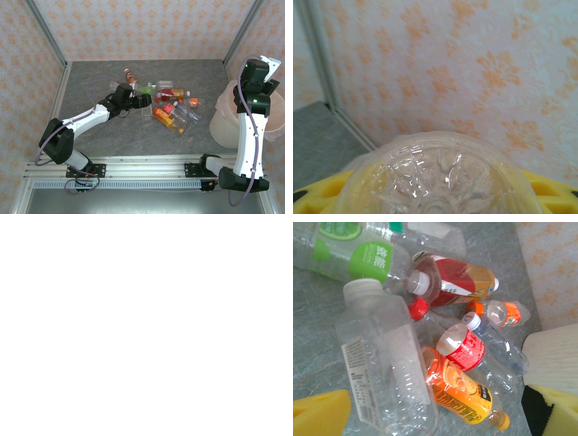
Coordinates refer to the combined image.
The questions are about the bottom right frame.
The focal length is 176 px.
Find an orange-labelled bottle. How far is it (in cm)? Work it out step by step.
Location: (464, 393)
Edge pixels: (448, 409), (471, 378)
Span in the image = √((471 − 448)² + (409 − 378)²) = 39 px
Real span ≈ 5.1 cm
Depth = focal length × real span ÷ span in the image = 176 × 5.1 ÷ 39 = 23.0 cm
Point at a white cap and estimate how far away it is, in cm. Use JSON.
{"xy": [364, 288], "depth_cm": 17.5}
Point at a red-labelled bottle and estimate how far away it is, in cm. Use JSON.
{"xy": [464, 349], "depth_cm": 24.7}
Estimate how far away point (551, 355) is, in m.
0.395
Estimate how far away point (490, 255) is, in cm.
45.6
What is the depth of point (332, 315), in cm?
20.5
